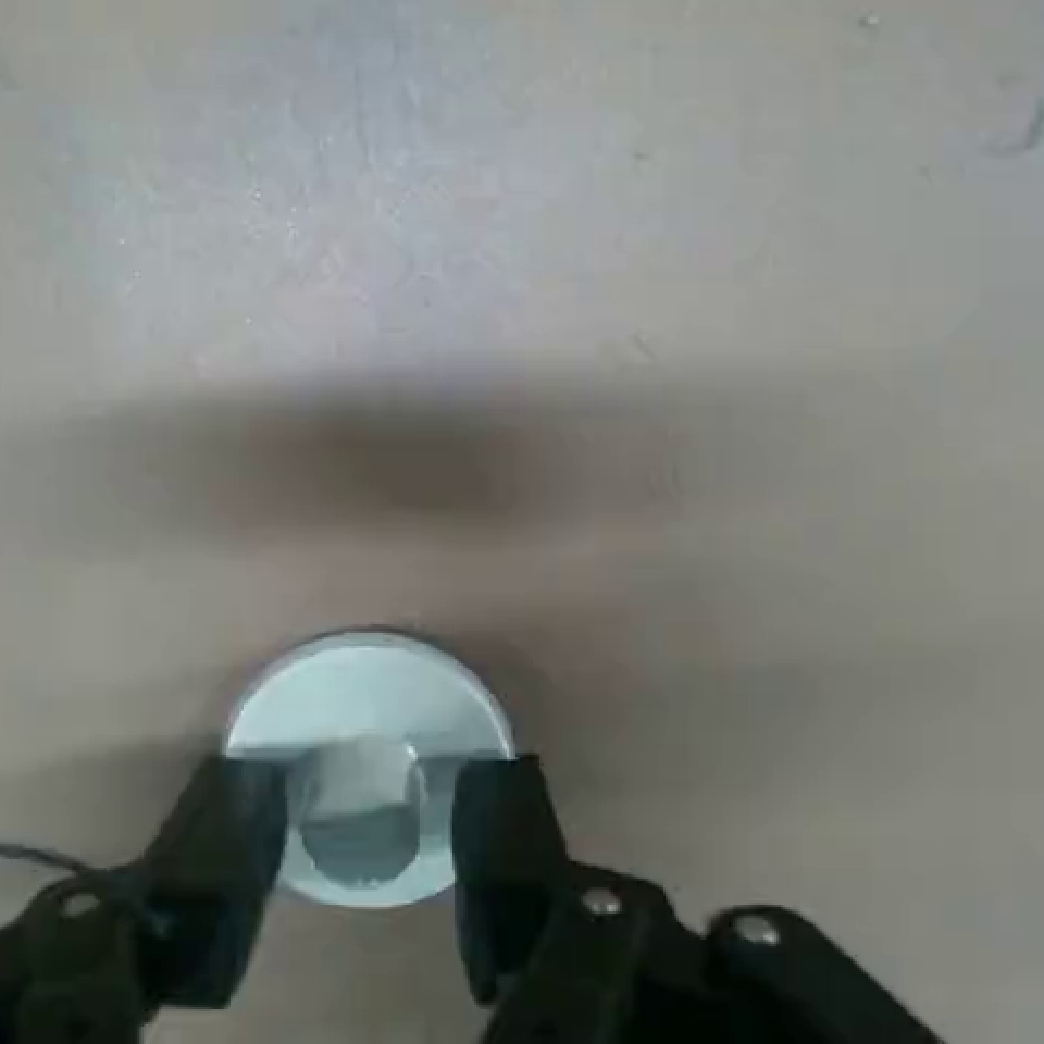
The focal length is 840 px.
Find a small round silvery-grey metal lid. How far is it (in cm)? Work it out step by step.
Location: (373, 716)
Edge pixels: (299, 890), (417, 640)
Apparent span = √((417 − 299)² + (890 − 640)²) = 276 px
Actual span ≈ 5.8 cm
Distance from the camera = focal length × actual span / apparent span = 840 × 5.8 / 276 = 17.7 cm
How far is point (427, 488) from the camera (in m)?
0.168
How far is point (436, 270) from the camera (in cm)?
16.0
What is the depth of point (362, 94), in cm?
15.3
